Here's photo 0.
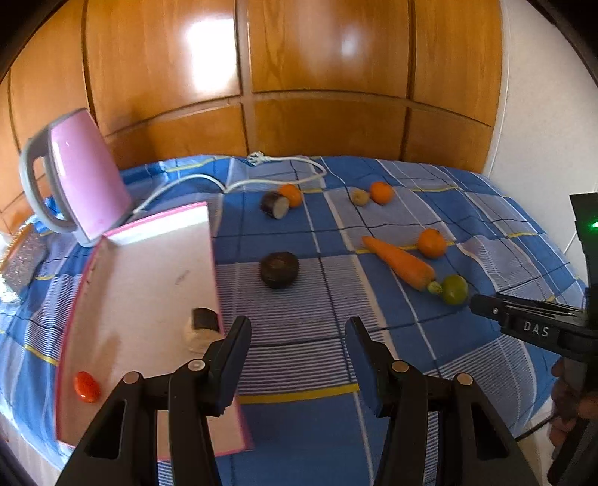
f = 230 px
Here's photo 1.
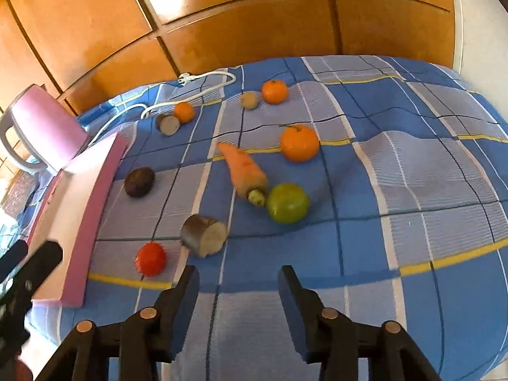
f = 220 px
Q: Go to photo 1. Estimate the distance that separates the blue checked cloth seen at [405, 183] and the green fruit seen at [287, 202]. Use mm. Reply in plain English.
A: Roughly 118 millimetres in a straight line.
